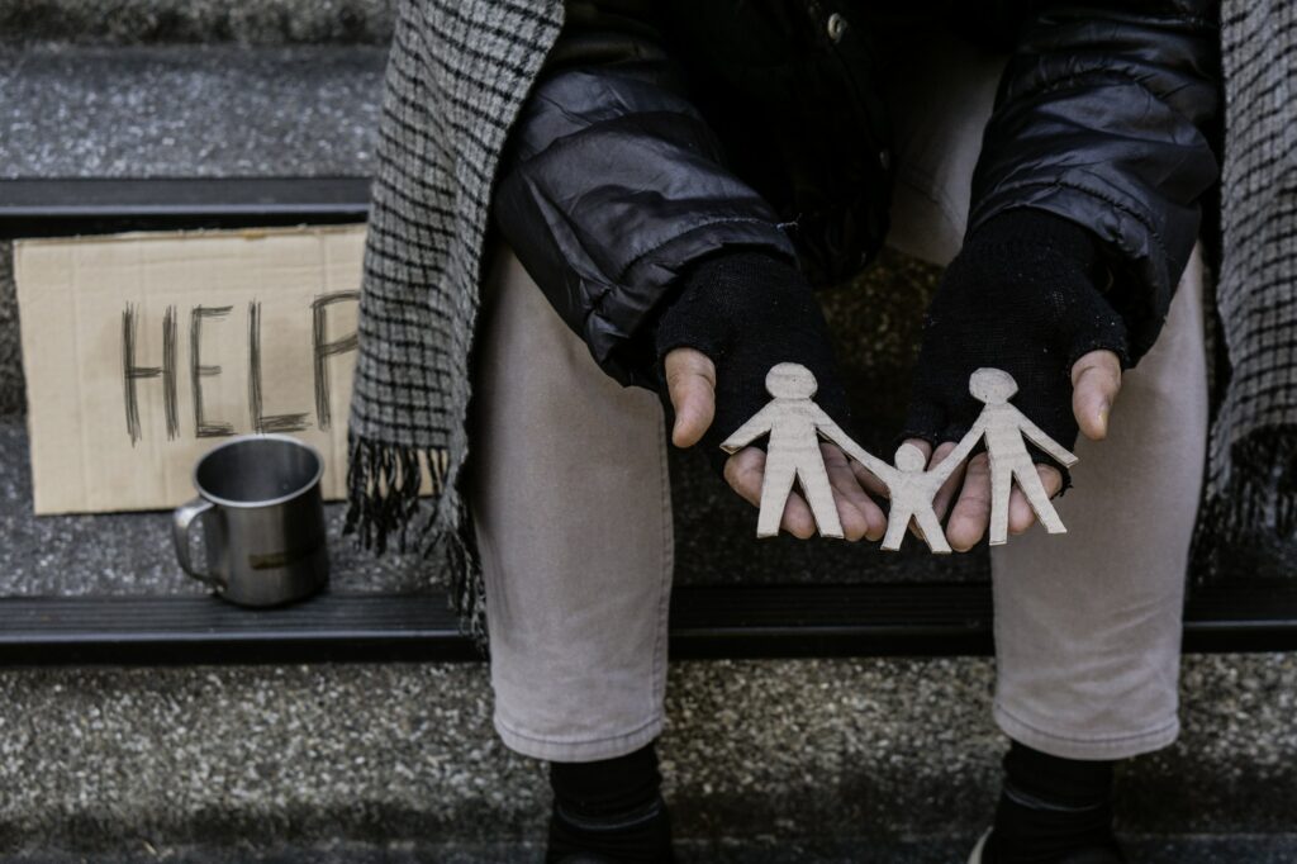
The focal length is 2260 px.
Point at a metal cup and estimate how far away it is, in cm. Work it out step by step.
Pixel: (259, 521)
Edge pixels: (256, 436), (260, 604)
Size in pixels = √((260 − 256)² + (604 − 436)²) = 168 px
Physical size ≈ 10.7 cm
Depth = focal length × physical size ÷ size in pixels = 2260 × 10.7 ÷ 168 = 143.9 cm
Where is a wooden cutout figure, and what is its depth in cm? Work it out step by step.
Pixel: (793, 449)
Edge pixels: (784, 364), (821, 536)
Size in pixels = √((821 − 784)² + (536 − 364)²) = 176 px
Physical size ≈ 8.3 cm
Depth = focal length × physical size ÷ size in pixels = 2260 × 8.3 ÷ 176 = 106.6 cm
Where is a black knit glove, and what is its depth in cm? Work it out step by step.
Pixel: (1015, 326)
Edge pixels: (931, 442), (1079, 227)
Size in pixels = √((1079 − 931)² + (442 − 227)²) = 261 px
Physical size ≈ 12.7 cm
Depth = focal length × physical size ÷ size in pixels = 2260 × 12.7 ÷ 261 = 110.0 cm
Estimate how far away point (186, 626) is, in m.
1.41
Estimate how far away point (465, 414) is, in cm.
123.8
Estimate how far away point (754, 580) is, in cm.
145.4
